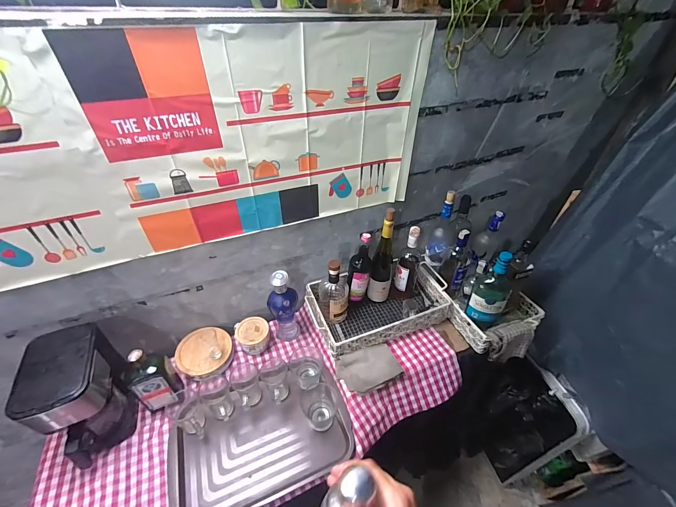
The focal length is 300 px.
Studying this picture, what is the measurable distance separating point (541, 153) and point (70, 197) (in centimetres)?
135.2

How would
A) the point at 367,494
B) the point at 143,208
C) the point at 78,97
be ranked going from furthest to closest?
the point at 143,208
the point at 78,97
the point at 367,494

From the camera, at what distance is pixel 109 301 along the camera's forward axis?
761 mm

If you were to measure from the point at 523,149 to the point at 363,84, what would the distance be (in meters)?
0.67

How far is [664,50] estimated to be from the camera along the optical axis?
0.97 metres

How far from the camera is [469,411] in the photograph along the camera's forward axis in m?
1.32

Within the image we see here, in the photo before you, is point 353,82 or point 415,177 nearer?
point 353,82

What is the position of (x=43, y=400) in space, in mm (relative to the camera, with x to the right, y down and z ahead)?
(-586, 292, 606)

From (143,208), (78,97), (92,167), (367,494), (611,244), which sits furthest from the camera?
(611,244)

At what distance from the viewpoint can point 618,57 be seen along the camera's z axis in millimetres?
923

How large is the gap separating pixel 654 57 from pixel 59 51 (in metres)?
1.59

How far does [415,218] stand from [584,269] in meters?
0.50

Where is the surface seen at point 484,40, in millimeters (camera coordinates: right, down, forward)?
(351, -511, 727)

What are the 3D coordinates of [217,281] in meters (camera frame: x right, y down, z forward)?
(-0.345, 0.080, 0.870)

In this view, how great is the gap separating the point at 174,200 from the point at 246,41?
0.35m

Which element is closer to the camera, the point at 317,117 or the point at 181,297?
the point at 317,117

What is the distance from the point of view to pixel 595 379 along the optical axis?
0.89 meters

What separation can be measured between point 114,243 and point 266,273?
1.236 feet

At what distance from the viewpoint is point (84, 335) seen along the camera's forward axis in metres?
0.69

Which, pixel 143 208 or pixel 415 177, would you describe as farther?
pixel 415 177

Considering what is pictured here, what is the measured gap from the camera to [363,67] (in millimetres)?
662

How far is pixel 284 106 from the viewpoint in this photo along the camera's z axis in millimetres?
650

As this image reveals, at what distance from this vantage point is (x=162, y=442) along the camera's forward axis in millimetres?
746
